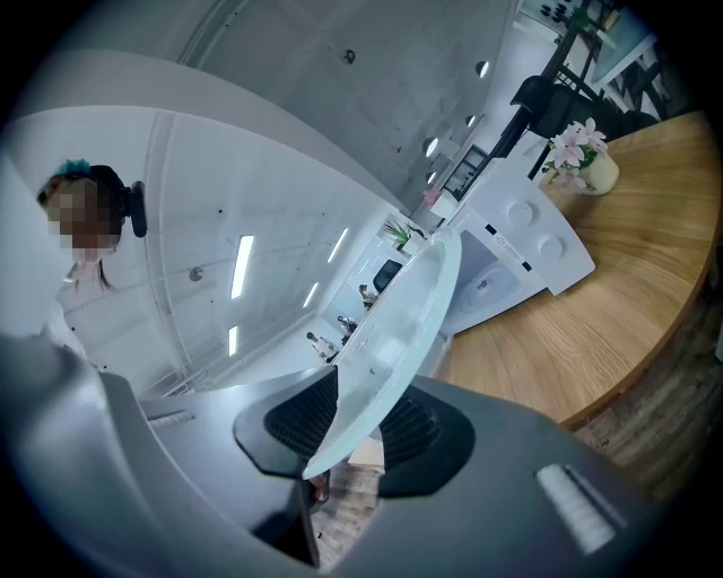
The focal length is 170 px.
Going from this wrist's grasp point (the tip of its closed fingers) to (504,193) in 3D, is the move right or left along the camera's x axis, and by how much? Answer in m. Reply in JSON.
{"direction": "right", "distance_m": 0.215}

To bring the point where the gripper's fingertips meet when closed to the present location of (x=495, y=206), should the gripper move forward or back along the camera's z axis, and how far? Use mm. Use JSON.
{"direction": "forward", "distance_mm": 96}

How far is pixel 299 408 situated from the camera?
0.066 meters

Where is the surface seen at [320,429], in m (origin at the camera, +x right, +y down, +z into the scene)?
(-0.023, 0.083, 0.080)

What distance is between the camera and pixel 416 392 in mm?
69

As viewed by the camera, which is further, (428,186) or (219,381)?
(428,186)

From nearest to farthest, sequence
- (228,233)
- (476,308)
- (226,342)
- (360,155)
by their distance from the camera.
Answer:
(476,308) → (228,233) → (360,155) → (226,342)

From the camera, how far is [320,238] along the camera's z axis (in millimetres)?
4919

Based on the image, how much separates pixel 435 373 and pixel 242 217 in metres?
3.352

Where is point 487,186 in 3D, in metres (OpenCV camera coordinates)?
(0.186, -0.145, 0.194)

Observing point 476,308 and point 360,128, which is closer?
point 476,308

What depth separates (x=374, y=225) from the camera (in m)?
5.255

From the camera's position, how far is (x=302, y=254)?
4.725 m

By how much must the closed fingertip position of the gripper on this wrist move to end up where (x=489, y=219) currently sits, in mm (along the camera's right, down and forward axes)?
(210, -157, 113)

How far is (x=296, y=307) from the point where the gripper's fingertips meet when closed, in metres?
6.524

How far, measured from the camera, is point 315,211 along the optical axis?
397.4 cm

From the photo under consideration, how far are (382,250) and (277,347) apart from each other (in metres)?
4.509

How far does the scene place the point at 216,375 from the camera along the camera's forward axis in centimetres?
339.5

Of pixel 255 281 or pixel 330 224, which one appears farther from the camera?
pixel 330 224

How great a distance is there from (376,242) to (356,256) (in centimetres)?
84.1

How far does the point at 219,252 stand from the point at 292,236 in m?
1.745

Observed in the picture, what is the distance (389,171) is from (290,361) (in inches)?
245.30

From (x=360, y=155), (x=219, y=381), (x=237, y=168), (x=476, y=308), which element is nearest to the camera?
(x=476, y=308)

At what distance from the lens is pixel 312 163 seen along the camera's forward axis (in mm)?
2852

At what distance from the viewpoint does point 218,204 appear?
1.974 m

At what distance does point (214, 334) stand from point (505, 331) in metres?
5.137

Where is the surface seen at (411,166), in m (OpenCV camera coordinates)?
(1.609, -3.710, 4.550)
